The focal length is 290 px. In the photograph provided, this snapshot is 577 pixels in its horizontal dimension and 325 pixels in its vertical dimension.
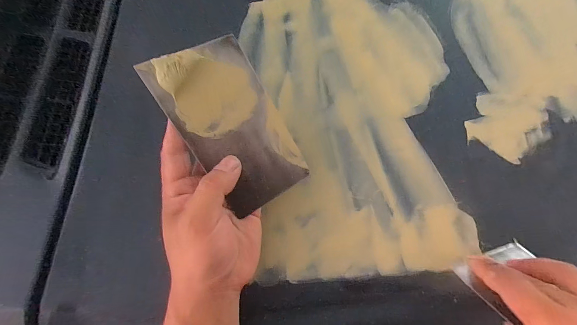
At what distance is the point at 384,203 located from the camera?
0.281 meters

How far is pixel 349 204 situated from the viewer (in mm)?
280

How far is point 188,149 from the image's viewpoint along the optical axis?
225 millimetres

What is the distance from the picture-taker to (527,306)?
192mm

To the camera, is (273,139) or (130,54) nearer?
(273,139)

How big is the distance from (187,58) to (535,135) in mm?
353

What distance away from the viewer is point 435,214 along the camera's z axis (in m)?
0.280

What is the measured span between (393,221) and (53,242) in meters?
0.318

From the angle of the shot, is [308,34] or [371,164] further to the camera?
[308,34]

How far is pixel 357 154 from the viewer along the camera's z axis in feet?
0.957

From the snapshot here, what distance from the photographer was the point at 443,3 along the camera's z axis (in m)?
0.337

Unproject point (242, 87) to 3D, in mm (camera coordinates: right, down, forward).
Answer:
(-36, -58, 225)

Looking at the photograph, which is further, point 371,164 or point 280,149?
point 371,164

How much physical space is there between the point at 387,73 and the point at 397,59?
22mm

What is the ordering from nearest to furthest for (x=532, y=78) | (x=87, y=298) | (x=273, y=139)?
1. (x=273, y=139)
2. (x=87, y=298)
3. (x=532, y=78)

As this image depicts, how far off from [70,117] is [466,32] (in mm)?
452

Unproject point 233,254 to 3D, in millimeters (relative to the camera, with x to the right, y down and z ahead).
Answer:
(-41, 68, 213)

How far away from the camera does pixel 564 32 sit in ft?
1.100

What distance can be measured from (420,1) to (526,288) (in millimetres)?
310

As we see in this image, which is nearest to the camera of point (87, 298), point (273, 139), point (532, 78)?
point (273, 139)

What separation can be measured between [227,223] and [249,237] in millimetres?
35

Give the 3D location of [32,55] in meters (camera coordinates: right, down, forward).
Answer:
(-0.283, -0.118, 0.316)

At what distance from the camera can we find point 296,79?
1.008 feet
